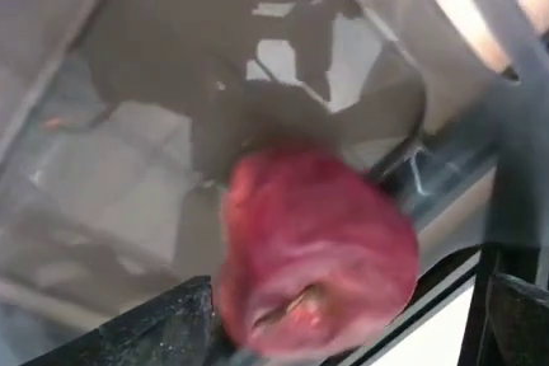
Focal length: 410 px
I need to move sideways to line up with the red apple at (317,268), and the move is 1 centimeter left.
